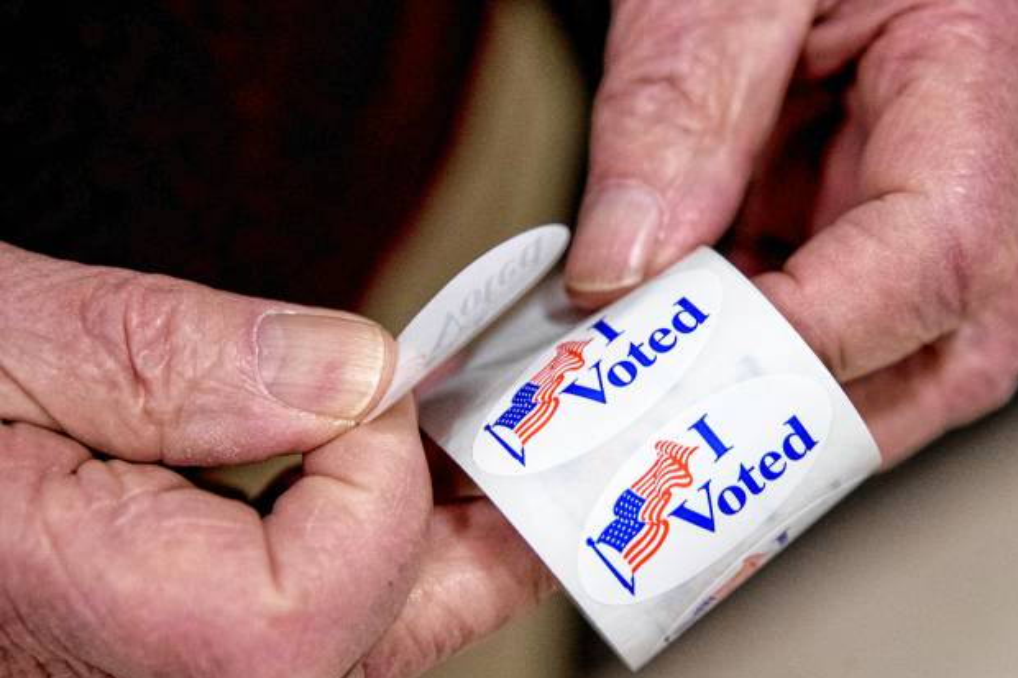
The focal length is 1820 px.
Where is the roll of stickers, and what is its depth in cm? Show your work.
Position in the image: (644, 437)
Opposite edges: (404, 335), (828, 509)
Apparent size = √((828 - 404)² + (509 - 335)²) = 458 px
Actual size ≈ 6.9 cm
Distance from the camera = focal length · actual size / apparent size = 1820 · 6.9 / 458 = 27.4 cm
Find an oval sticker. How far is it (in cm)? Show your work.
Position in the image: (703, 488)
Opposite edges: (585, 586), (821, 386)
Apparent size = √((821 - 585)² + (586 - 386)²) = 309 px
Actual size ≈ 4.7 cm
Distance from the camera = focal length · actual size / apparent size = 1820 · 4.7 / 309 = 27.7 cm
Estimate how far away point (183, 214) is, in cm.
32.4
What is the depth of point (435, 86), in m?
0.35
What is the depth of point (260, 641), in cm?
24.9
